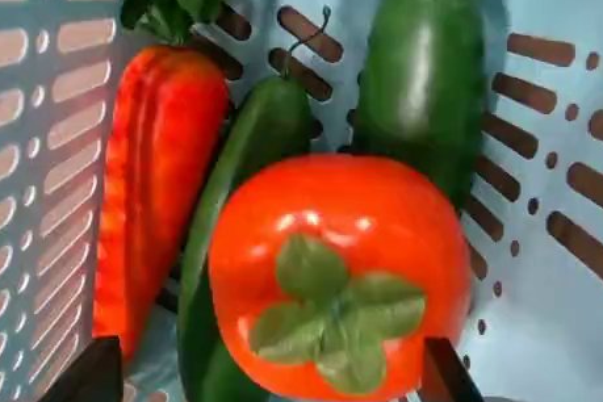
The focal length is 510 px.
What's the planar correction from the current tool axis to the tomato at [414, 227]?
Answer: right 1.7in and up 1.4in
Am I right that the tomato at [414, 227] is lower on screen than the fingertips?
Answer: no
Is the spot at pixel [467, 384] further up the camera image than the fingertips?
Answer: no
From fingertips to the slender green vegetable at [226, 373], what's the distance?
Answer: 2.4in
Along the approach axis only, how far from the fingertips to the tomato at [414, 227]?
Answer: 0.2in
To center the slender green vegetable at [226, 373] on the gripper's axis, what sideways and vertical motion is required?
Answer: left 0.9in and down 1.4in
